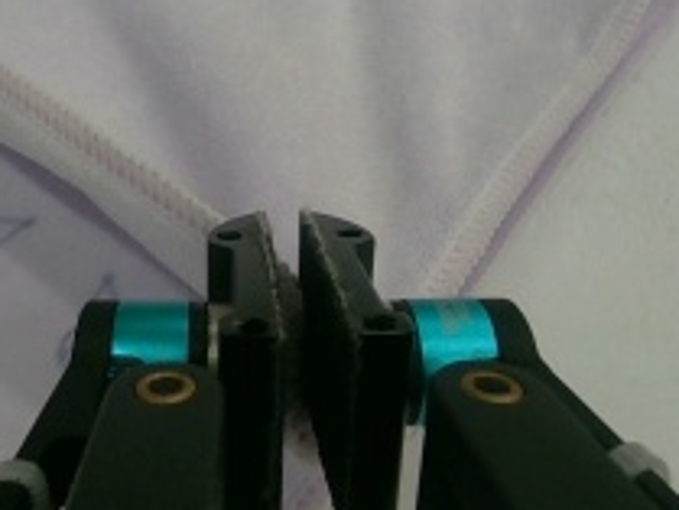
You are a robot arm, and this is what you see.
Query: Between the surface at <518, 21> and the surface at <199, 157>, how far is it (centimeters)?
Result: 10.2 cm
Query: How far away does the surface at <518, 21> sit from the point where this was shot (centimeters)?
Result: 20.8 cm
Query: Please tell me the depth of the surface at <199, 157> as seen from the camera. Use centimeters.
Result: 16.4 cm
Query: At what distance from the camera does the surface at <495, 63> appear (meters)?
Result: 0.198 m
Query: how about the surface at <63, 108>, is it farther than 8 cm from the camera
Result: yes
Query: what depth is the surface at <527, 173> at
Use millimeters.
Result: 175 mm
